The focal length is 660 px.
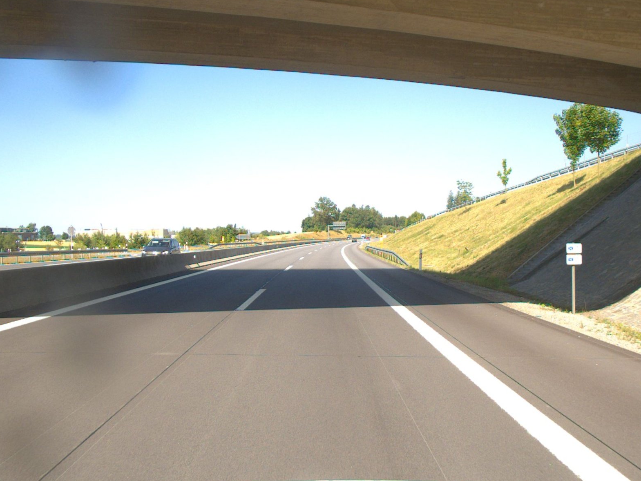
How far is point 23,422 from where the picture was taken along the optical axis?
5470 millimetres

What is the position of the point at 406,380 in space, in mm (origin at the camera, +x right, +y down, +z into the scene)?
(958, 1484, 7349)

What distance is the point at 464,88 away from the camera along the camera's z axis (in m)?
24.7

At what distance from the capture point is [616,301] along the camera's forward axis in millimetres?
18584

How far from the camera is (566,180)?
217ft

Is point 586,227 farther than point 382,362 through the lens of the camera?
Yes

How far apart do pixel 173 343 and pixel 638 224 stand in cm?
2013

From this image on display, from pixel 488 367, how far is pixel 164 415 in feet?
13.3

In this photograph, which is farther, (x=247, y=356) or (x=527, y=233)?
(x=527, y=233)

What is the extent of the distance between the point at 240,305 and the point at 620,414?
10.2 metres

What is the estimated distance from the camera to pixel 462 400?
6368mm

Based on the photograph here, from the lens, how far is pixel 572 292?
21812 mm

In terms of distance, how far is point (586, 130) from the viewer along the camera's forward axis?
4825 centimetres

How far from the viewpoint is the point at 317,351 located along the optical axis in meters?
9.15

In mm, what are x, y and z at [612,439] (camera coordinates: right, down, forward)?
(2279, 1485, 5129)

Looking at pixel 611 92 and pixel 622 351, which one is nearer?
pixel 622 351

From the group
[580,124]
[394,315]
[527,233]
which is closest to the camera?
[394,315]

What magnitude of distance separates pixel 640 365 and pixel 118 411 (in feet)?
20.8

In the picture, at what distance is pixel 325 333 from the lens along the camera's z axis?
10.9 meters

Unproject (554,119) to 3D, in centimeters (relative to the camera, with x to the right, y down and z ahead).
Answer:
(2046, -1010, 5728)

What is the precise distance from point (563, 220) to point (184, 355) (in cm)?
2693

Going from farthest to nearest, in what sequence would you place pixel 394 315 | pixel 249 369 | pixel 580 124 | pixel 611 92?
pixel 580 124, pixel 611 92, pixel 394 315, pixel 249 369

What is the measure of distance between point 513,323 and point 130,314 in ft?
24.7
